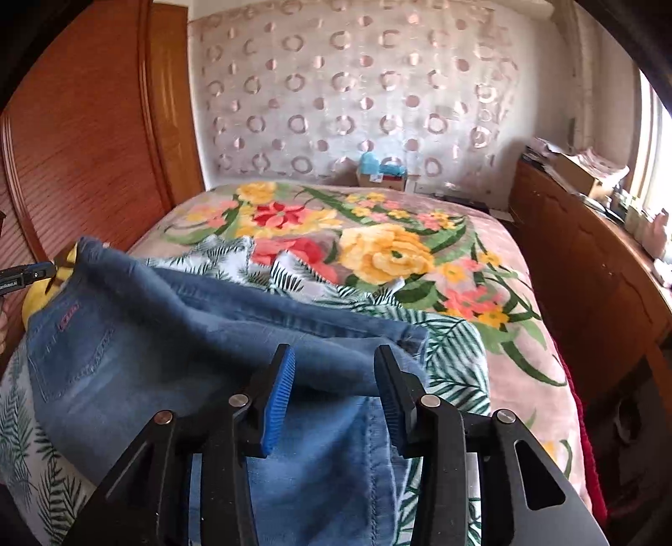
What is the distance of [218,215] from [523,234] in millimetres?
1703

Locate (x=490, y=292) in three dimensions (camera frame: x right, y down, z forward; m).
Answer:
(0.446, 0.012, 0.638)

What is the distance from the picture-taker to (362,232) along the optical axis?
2.753 ft

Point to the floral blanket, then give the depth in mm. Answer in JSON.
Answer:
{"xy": [378, 235], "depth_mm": 833}

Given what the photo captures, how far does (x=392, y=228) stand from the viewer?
864mm

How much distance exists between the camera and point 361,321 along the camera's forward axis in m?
0.222

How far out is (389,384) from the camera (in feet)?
0.295

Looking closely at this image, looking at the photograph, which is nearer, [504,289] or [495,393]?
[495,393]

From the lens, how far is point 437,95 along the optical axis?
118.3 centimetres

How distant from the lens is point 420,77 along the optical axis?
113.3cm

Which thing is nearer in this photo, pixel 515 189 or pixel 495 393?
pixel 495 393

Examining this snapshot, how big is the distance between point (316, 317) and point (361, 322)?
0.040 m

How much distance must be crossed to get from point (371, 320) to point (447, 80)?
1.696 metres

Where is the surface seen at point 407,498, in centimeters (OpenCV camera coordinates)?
(5.0, 14.1, 12.6)

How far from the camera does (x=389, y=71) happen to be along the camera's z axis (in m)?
1.153

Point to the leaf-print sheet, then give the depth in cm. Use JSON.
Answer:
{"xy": [445, 349], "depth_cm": 21.6}

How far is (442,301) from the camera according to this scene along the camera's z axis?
24.72 inches

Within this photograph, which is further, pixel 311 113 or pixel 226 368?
pixel 311 113

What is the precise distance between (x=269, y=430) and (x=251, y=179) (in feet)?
6.799
